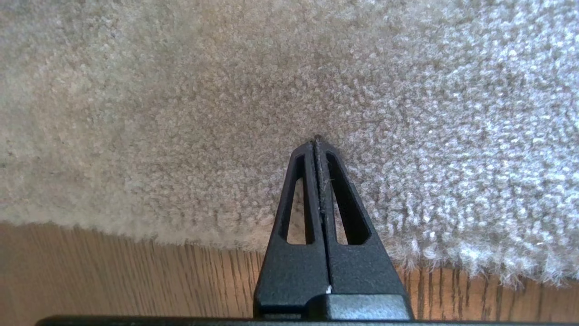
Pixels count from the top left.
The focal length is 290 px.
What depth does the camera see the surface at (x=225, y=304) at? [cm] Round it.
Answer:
~15 cm
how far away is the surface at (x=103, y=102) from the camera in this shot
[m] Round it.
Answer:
~0.15 m
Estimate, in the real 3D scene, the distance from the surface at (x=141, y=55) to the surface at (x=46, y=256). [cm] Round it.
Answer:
~16 cm
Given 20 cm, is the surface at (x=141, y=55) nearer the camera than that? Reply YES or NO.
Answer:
YES
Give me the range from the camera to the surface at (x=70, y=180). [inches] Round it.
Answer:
~6 in
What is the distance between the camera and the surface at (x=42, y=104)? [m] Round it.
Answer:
~0.16 m
